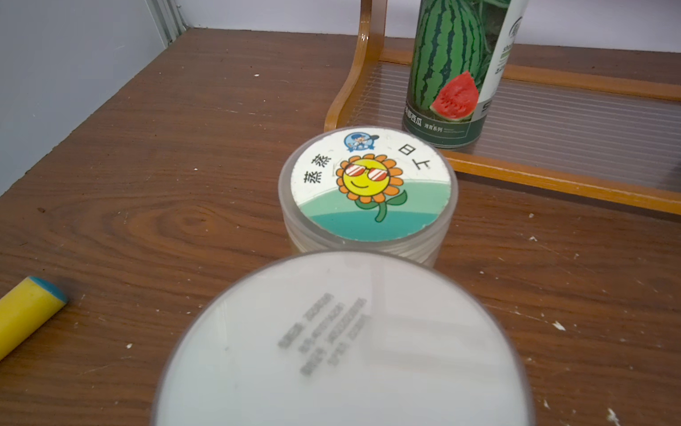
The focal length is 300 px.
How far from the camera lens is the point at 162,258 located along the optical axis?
0.736ft

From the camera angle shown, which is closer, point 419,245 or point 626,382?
point 419,245

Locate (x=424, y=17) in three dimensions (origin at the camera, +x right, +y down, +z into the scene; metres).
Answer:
(0.061, -0.131, 0.230)

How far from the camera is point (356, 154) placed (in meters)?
0.15

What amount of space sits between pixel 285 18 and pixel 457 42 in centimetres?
39.9

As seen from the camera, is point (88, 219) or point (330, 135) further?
point (88, 219)

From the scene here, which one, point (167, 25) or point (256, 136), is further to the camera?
point (167, 25)

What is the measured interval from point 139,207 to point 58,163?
0.393ft

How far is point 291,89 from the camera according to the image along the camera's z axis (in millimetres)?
382

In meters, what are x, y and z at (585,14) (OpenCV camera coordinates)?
(0.339, -0.254, 0.438)

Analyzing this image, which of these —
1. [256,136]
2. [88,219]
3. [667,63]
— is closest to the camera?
[88,219]

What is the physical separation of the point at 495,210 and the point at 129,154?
1.137 ft

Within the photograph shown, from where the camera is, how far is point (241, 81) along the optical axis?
39.8cm

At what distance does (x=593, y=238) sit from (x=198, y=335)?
0.889ft

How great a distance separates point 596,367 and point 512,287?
0.06 meters

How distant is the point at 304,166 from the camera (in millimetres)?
149

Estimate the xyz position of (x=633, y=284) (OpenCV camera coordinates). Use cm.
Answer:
(19.7, 4.5, 19.7)

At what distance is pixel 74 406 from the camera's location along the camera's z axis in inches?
6.32

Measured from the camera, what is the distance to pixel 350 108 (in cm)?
29.8

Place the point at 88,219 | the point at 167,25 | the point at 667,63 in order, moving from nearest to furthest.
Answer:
the point at 88,219 → the point at 667,63 → the point at 167,25

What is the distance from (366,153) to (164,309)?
164 millimetres

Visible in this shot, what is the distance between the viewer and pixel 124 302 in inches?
7.95

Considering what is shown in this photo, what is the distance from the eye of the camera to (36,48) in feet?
1.17
